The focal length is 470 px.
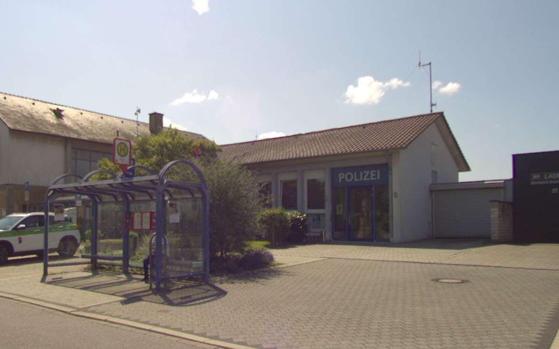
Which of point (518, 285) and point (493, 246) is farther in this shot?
point (493, 246)

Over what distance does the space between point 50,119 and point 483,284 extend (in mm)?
33265

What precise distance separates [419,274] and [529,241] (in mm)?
11762

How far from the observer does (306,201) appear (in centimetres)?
2460

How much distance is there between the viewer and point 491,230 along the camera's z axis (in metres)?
23.8

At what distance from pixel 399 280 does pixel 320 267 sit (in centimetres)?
270

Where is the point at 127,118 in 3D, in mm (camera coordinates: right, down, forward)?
(-15043, -5408, 45618)

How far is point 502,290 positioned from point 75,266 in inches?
419

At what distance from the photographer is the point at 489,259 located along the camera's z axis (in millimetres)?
14444

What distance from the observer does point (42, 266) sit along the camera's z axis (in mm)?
13190

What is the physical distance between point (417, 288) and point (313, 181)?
1940 cm

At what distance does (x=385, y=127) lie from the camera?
25221 mm

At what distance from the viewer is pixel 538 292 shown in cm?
908

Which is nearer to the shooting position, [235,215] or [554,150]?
[235,215]

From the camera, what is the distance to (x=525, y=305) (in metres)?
8.03

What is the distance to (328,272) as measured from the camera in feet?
38.4

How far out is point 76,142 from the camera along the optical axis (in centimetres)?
3395

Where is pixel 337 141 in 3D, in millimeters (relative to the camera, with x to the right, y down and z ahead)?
(2815, -1613, 24868)

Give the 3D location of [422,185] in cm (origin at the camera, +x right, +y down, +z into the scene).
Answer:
(675, 54, 2416)

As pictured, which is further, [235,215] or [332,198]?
[332,198]

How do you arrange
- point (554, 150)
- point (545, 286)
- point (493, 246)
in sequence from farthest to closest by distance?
point (554, 150), point (493, 246), point (545, 286)

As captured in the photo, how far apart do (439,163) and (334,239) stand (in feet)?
26.1

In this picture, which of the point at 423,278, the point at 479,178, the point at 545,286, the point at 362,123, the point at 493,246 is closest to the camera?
the point at 545,286
